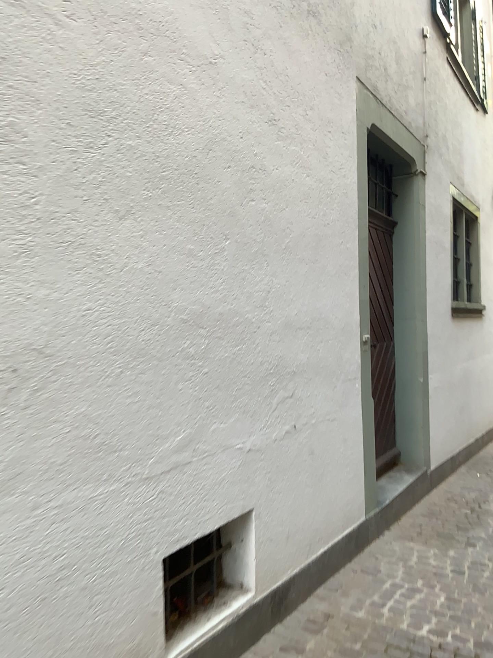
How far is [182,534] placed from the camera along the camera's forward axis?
208 centimetres

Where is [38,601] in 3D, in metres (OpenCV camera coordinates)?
(-0.58, 0.79, 1.55)

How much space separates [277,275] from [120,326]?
3.67 ft

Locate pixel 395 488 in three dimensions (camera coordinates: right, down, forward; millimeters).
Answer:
(1184, 1313, 4332)

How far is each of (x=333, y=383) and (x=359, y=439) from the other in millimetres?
555

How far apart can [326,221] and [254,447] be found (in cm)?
145

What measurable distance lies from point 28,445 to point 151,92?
1.29 metres

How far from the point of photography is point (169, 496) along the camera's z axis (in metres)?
2.04

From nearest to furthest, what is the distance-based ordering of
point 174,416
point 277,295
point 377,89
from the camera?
point 174,416, point 277,295, point 377,89

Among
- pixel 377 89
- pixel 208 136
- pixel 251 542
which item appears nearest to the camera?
pixel 208 136

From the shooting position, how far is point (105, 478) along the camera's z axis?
177 cm

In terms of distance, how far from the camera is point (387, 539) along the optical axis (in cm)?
378

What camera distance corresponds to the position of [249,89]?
8.46 ft

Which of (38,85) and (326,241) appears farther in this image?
(326,241)

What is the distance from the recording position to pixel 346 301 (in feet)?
11.5

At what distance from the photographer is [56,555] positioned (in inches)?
63.1

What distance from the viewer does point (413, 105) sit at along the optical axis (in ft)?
15.7

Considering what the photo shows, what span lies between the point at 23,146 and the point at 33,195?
5.3 inches

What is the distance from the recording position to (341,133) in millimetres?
3502

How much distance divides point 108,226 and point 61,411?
2.02 ft

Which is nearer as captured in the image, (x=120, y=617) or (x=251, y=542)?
(x=120, y=617)

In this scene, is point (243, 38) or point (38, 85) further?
point (243, 38)

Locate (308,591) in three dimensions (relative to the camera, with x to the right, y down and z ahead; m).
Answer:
(0.34, 1.44, 2.94)
